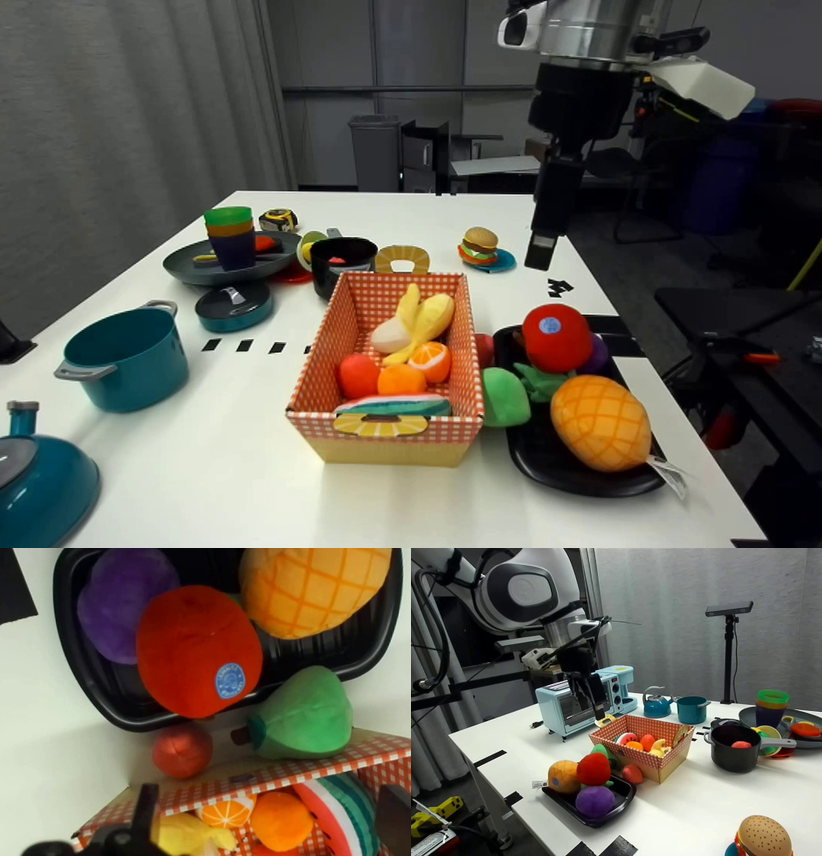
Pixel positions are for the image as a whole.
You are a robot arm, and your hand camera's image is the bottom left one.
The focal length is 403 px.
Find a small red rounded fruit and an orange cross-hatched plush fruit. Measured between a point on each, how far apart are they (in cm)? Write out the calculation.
Small red rounded fruit: pixel (182, 751), depth: about 32.2 cm
Orange cross-hatched plush fruit: pixel (314, 589), depth: about 23.9 cm
Offset across the image: about 12.6 cm
Depth offset = 32.2 - 23.9 = 8.3 cm
Distance = sqrt(offset across the image^2 + depth offset^2) = sqrt(12.6^2 + 8.3^2) = 15.1 cm
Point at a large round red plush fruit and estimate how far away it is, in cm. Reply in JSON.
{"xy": [191, 652], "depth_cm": 22.2}
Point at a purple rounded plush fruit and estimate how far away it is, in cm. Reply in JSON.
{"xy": [122, 609], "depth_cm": 26.4}
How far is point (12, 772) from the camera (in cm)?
38.8
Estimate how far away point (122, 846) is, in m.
0.112
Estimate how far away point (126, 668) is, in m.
0.340
